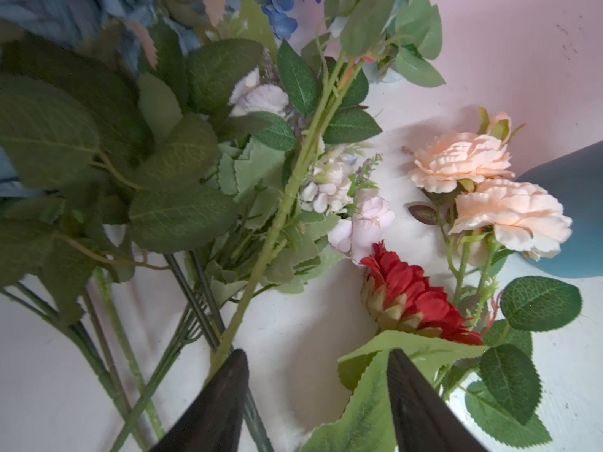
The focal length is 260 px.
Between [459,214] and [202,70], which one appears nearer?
[202,70]

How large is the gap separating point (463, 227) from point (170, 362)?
0.221 meters

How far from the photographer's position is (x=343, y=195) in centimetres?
15.5

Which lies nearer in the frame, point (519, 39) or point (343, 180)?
point (343, 180)

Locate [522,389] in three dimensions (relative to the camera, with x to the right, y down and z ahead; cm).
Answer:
(12.8, 8.9, 14.1)

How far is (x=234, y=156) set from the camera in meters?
0.145

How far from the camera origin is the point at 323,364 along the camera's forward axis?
20.1 centimetres

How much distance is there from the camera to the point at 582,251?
0.171 metres

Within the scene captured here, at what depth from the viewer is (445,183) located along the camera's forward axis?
192 mm

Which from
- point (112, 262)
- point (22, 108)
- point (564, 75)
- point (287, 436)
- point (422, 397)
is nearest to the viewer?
point (422, 397)

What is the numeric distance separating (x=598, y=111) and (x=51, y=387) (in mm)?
563

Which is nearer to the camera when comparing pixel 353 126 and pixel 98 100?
pixel 98 100

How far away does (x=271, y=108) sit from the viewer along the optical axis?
14.1 cm

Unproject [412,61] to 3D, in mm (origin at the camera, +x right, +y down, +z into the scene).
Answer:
(81, -111, 177)

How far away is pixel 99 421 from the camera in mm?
191

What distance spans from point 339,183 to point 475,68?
24.6 cm

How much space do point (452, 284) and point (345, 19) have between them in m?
0.208

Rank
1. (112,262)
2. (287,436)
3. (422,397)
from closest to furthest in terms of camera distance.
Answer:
(422,397) → (112,262) → (287,436)

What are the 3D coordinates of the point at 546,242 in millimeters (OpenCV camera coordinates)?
(166, 10, 162)

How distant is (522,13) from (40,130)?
18.06 inches

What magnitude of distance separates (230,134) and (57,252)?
0.092 m

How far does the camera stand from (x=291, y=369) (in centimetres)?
20.0

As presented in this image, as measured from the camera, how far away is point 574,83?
269 millimetres
